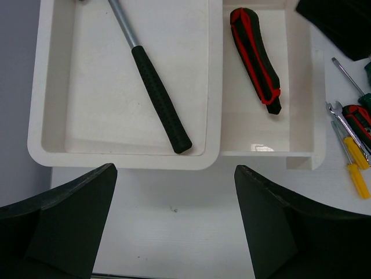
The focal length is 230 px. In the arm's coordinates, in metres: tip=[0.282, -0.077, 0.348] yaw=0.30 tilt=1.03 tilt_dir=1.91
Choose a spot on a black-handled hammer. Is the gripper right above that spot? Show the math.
Black-handled hammer: at (153, 87)
Spot straight below the gripper: (183, 171)
Gap right in the picture ≈ -0.032 m
Gap up in the picture ≈ 0.089 m
Picture right, in the arm's axes = (cos(yaw), sin(yaw)) = (cos(0.30), sin(0.30)) = (0.955, 0.296)
Picture up, in the arm's axes = (-sin(yaw), cos(yaw)) = (-0.296, 0.955)
Move = gap right × picture right + gap up × picture up = -0.032 × (0.955, 0.296) + 0.089 × (-0.296, 0.955) = (-0.057, 0.076) m
Target = tip + move = (0.282, -0.077) + (-0.057, 0.076) = (0.225, -0.001) m
Length of the move = √((-0.057)² + 0.076²) = 0.095 m
Lined up (within 0.02 m)? 0.095 ≥ 0.02, so no
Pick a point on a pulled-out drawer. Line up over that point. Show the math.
Pulled-out drawer: at (301, 87)
Spot straight below the gripper: (183, 171)
Gap right in the picture ≈ 0.148 m
Gap up in the picture ≈ 0.108 m
Picture right, in the arm's axes = (cos(yaw), sin(yaw)) = (cos(0.30), sin(0.30)) = (0.955, 0.296)
Picture up, in the arm's axes = (-sin(yaw), cos(yaw)) = (-0.296, 0.955)
Move = gap right × picture right + gap up × picture up = 0.148 × (0.955, 0.296) + 0.108 × (-0.296, 0.955) = (0.109, 0.147) m
Target = tip + move = (0.282, -0.077) + (0.109, 0.147) = (0.391, 0.070) m
Length of the move = √(0.109² + 0.147²) = 0.183 m
Lined up to begin with (within 0.02 m)? 0.183 ≥ 0.02, so no
